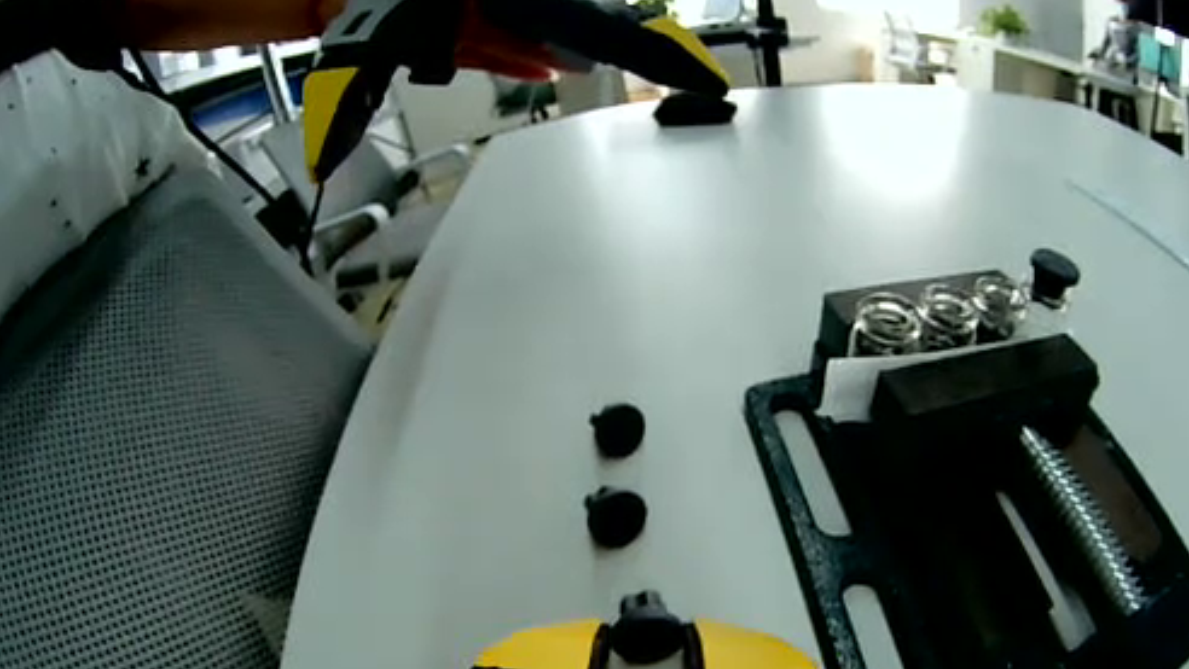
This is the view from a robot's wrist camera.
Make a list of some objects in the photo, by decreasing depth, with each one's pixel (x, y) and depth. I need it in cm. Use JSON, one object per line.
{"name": "gray mesh chair", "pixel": [907, 51], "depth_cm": 308.6}
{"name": "gray mesh chair", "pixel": [368, 230], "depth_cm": 137.0}
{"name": "black computer mouse", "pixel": [680, 107], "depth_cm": 51.7}
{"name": "small glass vial", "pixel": [999, 303], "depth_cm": 13.0}

